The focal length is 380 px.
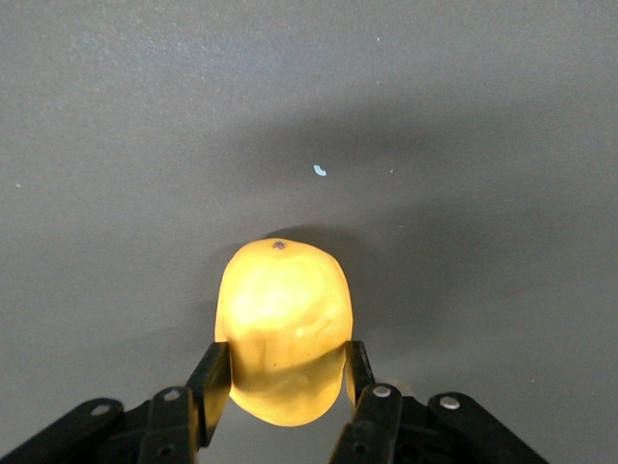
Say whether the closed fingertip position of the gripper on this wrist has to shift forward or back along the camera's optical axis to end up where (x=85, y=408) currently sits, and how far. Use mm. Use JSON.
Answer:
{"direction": "back", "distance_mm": 58}

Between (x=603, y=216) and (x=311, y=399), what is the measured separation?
0.169 m

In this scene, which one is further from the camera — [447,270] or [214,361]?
[447,270]

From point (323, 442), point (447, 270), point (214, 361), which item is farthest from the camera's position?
point (323, 442)

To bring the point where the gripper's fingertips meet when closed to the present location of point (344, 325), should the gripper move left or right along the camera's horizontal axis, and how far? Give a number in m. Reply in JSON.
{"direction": "right", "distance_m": 0.024}

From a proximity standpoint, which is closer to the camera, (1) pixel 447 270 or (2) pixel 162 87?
(2) pixel 162 87

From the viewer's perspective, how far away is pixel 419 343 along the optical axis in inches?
8.13

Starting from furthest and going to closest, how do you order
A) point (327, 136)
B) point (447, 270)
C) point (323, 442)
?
point (323, 442) > point (447, 270) > point (327, 136)

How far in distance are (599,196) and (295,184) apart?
149mm

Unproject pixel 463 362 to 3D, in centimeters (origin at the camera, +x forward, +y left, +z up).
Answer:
(21.3, -8.7, -7.2)

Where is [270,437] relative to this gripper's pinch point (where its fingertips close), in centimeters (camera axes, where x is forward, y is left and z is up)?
(6.0, 1.5, -5.9)

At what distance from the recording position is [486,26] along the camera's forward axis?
0.155m

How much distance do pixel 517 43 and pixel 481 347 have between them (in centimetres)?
15.4

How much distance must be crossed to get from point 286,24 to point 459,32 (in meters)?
0.072

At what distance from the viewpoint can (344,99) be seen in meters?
0.162

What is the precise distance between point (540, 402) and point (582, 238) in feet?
0.349

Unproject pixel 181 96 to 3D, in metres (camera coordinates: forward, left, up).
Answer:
(0.158, 0.056, 0.059)

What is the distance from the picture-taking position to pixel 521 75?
16.2cm

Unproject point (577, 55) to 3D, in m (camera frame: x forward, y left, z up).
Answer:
(0.160, -0.115, 0.078)

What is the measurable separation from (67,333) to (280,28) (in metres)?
0.183

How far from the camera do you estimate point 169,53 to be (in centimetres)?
15.3

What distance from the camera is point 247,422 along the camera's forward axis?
0.220 metres

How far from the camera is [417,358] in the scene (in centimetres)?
21.0

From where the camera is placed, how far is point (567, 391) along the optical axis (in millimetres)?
224

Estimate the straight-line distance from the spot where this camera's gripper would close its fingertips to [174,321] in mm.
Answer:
71

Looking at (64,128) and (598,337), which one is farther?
(598,337)

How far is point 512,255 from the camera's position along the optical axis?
19.1 cm
